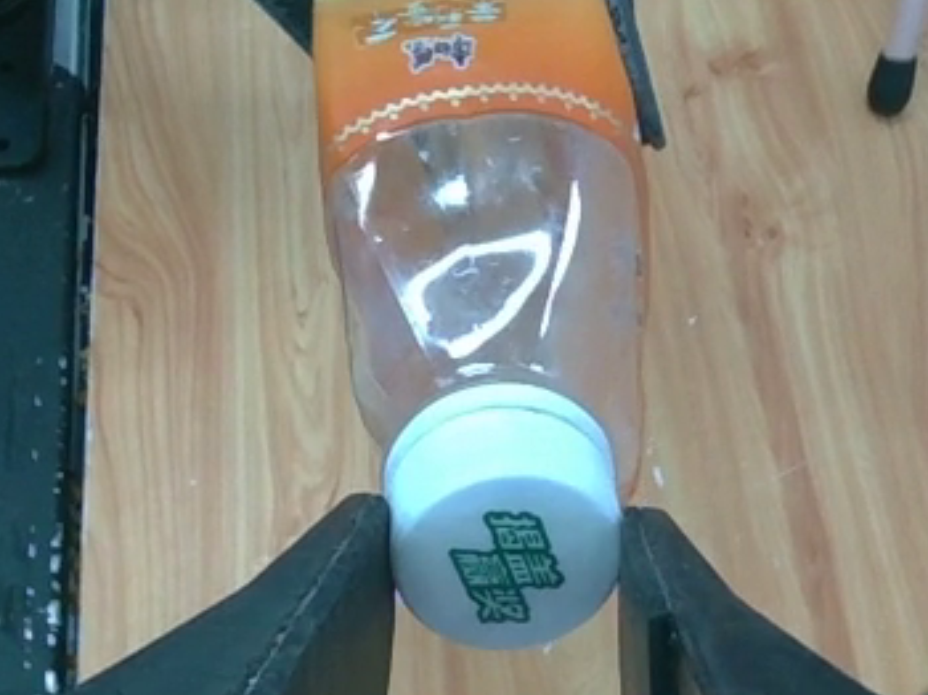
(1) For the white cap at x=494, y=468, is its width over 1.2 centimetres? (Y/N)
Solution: Y
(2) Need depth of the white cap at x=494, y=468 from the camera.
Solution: Approx. 13 centimetres
